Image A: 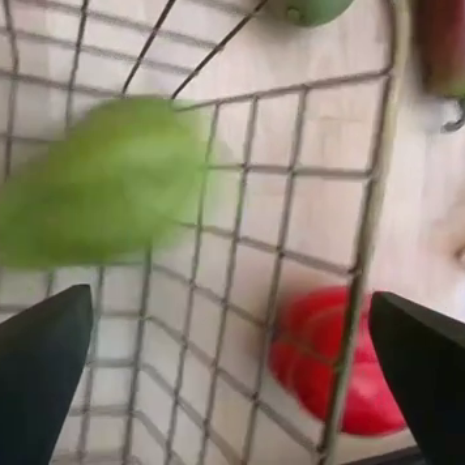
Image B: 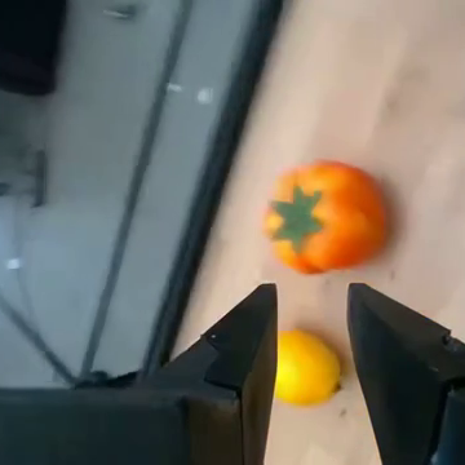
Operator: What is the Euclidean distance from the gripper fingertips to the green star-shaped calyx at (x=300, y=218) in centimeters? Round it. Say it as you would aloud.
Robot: Sixteen centimetres.
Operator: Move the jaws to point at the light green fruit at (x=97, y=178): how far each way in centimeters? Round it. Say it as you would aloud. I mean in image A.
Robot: Five centimetres left, two centimetres up.
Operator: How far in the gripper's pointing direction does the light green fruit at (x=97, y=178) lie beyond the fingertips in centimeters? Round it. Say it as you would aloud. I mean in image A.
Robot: Six centimetres.
